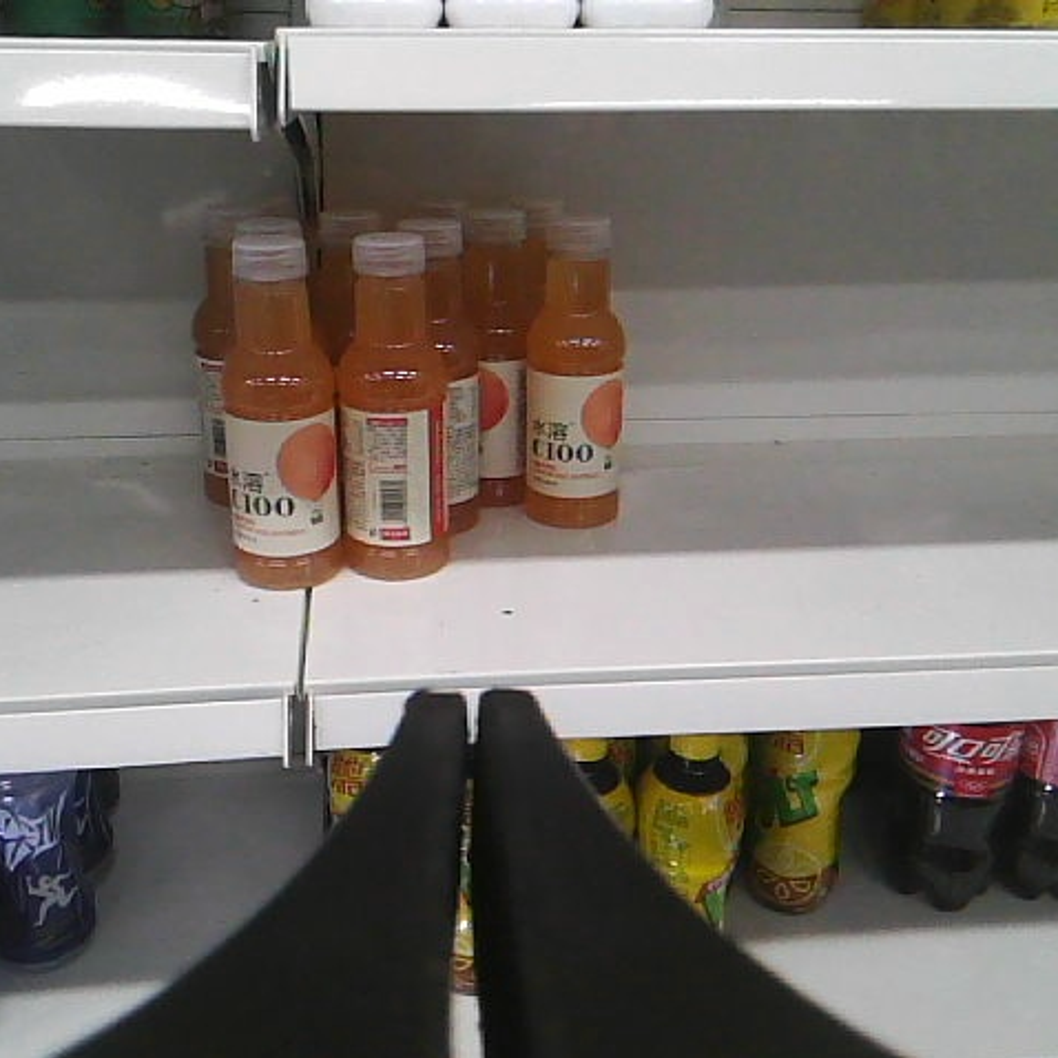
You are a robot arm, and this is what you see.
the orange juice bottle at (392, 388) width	5.7 centimeters
